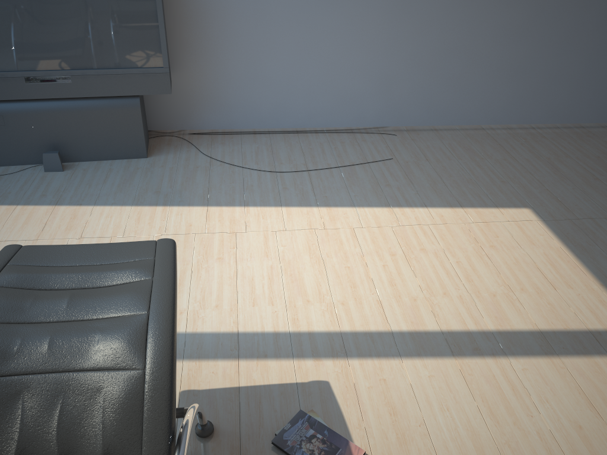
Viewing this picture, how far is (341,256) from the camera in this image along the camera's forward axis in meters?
3.11

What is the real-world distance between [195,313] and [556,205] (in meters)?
2.63

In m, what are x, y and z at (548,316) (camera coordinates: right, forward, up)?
(1.27, 2.72, -0.46)

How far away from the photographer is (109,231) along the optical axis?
326cm

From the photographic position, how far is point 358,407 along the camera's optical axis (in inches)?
86.7

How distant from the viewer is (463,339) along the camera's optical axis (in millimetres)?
2558

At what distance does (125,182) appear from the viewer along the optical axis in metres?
3.80

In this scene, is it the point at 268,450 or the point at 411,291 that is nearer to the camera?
the point at 268,450

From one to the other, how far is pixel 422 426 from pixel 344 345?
53 centimetres

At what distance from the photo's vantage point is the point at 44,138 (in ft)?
12.9

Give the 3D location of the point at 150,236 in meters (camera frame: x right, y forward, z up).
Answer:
(-0.94, 3.23, -0.06)

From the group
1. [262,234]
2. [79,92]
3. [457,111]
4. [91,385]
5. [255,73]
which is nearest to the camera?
[91,385]

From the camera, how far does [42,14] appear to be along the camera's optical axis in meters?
3.53

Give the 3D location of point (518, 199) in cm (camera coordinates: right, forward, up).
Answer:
(154, 377, 20)

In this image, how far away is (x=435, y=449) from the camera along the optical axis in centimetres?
204

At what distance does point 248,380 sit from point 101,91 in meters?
2.60

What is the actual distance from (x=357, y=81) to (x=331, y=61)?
29 centimetres

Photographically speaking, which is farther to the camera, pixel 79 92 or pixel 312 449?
pixel 79 92

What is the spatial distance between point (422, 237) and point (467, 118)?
2.00 metres

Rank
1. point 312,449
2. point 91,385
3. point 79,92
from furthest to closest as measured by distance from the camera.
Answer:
point 79,92 > point 312,449 > point 91,385

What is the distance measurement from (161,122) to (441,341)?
10.1 ft

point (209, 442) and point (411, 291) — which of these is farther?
point (411, 291)

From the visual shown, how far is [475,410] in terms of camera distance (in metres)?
2.21
